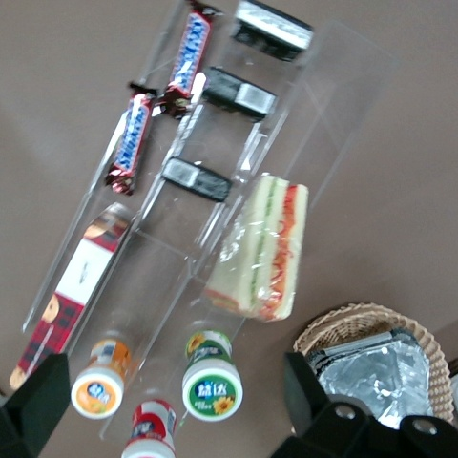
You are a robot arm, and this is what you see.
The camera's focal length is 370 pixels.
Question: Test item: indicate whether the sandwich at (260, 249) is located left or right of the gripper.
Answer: right

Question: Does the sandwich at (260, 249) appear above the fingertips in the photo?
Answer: yes

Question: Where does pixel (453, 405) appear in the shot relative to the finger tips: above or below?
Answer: below

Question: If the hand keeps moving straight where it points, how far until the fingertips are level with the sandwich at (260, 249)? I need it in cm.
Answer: 17 centimeters

